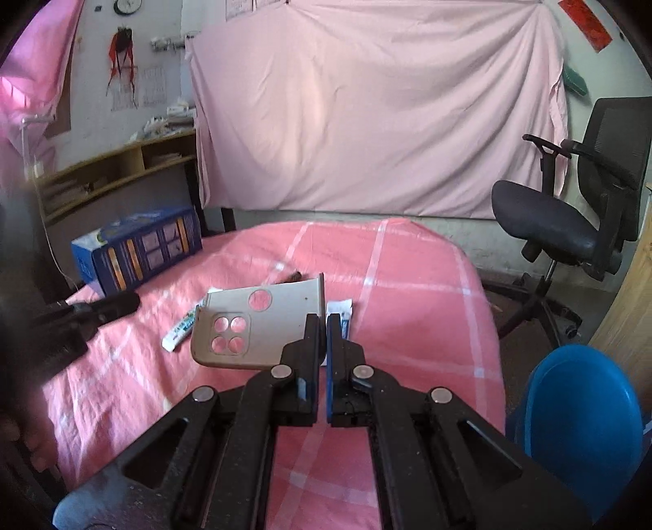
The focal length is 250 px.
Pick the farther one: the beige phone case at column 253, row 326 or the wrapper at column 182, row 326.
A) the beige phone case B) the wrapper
B

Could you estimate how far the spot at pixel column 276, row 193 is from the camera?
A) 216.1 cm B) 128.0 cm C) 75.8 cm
B

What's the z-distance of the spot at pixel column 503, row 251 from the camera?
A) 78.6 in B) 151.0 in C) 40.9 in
C

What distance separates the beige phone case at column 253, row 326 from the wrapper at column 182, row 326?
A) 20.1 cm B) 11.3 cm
B

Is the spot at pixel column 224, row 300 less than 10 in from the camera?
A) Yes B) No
A

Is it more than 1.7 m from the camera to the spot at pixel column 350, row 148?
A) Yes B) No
B

